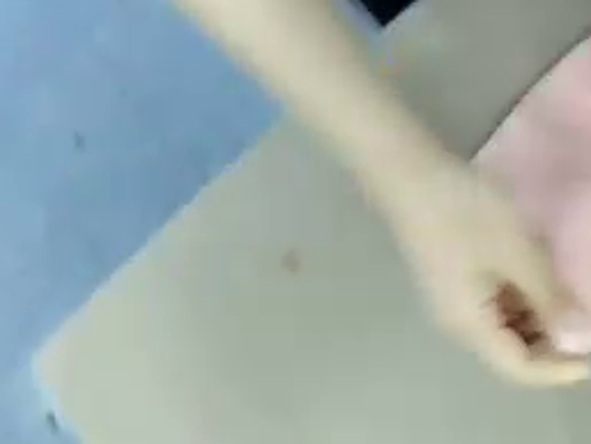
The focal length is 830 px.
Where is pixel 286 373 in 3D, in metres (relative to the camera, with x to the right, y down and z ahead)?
(-0.009, 0.125, 0.685)

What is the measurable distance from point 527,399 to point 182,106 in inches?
50.53

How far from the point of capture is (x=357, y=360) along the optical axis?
66.8 cm

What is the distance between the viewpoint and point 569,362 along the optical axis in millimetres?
488

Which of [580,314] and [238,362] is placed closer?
[580,314]

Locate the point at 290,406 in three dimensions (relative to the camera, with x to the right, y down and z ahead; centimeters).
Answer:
(-0.5, 15.1, 67.9)

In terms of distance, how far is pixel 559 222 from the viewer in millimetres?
539

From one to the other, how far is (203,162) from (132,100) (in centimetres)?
23.7

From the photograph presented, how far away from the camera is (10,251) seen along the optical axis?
1.860 meters

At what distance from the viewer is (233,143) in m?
1.717

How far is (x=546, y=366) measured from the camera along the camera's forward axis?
48.7 cm

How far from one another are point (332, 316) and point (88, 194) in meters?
1.241

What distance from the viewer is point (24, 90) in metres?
1.917

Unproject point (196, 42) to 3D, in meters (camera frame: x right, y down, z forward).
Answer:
(-0.218, -0.390, 1.783)

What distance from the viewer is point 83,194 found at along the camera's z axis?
181.8 centimetres

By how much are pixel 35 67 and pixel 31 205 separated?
33.2cm

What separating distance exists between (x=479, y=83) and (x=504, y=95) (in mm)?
23

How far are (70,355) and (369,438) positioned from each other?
29.1 centimetres

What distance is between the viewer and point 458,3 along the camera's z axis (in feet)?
2.260
